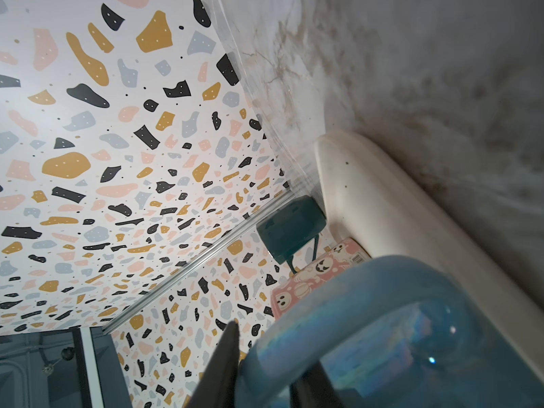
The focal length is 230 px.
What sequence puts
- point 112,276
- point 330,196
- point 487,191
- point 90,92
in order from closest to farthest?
point 487,191 < point 330,196 < point 90,92 < point 112,276

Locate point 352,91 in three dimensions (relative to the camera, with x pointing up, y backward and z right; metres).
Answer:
(0.042, -0.093, 0.032)

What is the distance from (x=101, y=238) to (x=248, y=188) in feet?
1.358

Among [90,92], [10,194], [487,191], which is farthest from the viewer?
[10,194]

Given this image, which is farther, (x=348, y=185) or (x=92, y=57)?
(x=92, y=57)

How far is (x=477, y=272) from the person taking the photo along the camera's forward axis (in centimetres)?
7.0

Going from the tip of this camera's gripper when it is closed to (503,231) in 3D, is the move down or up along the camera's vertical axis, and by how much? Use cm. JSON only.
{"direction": "up", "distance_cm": 4.2}

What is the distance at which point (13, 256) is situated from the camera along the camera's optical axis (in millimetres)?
463

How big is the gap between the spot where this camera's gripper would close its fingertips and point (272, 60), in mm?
160

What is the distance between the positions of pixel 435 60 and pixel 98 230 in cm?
66.7

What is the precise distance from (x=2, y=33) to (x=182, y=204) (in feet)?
1.393

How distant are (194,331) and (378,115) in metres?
0.973

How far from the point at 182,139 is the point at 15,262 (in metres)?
0.448

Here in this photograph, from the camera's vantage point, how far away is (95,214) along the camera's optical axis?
1.614ft

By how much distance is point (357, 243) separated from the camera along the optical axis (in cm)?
25.5

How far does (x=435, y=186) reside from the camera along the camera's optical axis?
0.267 ft

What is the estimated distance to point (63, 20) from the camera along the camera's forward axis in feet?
0.837

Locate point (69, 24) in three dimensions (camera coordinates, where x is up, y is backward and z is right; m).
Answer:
(0.199, -0.261, -0.239)

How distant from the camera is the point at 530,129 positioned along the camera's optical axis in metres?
0.046

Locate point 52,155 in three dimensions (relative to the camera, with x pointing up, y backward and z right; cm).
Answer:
(7.3, -35.9, -35.6)

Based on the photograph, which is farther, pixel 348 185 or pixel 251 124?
pixel 251 124

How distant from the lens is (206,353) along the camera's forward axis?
2.732 ft

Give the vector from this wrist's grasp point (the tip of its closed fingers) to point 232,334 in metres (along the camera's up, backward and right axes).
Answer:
(0.005, 0.011, -0.010)

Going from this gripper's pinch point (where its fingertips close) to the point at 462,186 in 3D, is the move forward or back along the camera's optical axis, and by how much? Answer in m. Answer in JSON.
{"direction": "back", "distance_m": 0.025}

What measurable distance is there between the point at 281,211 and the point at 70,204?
421 millimetres

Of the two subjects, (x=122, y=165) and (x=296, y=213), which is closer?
(x=296, y=213)

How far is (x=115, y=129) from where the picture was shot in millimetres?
380
